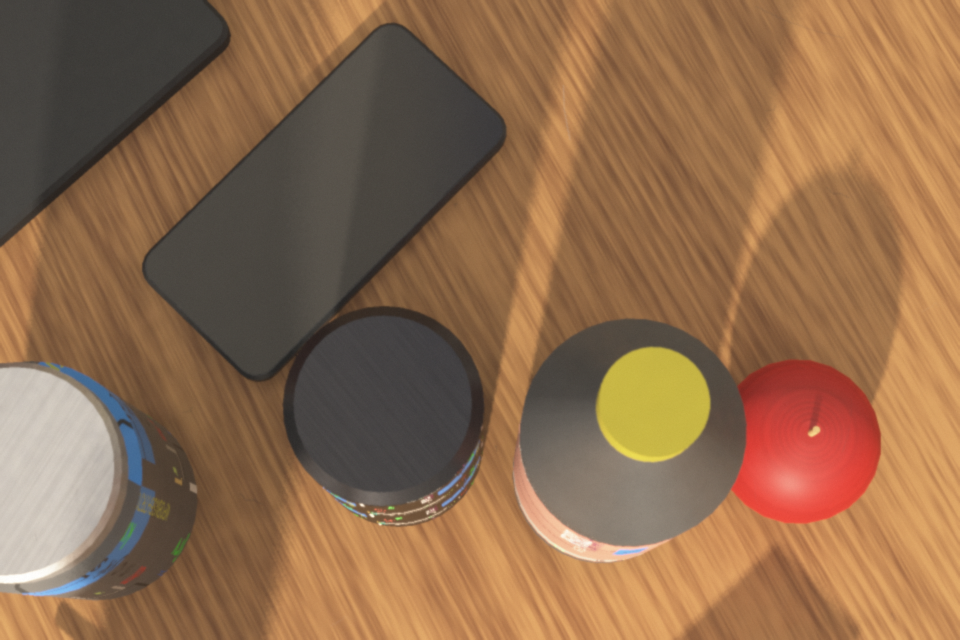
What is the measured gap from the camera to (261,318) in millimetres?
699

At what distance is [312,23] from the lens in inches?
28.68

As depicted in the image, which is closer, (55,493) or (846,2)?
(55,493)

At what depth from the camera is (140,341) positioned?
705 millimetres

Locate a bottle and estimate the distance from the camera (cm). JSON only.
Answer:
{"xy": [626, 440], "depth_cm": 47.9}

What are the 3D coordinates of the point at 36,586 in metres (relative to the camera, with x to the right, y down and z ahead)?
(-0.142, 0.085, 0.569)

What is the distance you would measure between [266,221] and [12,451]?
17.9 centimetres

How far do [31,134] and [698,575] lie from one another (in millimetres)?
316

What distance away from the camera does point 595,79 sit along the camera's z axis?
724mm

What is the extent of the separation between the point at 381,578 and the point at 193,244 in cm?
15.1

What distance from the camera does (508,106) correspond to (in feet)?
2.369

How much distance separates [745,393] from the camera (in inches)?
25.91

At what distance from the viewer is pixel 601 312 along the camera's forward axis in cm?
70.7

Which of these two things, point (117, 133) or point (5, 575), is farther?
point (117, 133)

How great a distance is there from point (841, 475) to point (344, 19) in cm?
27.2

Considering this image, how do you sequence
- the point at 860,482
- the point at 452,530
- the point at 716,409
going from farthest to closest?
the point at 452,530
the point at 860,482
the point at 716,409

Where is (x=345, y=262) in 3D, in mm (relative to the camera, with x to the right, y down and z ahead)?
(-53, -23, 703)

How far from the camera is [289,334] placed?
0.698 m
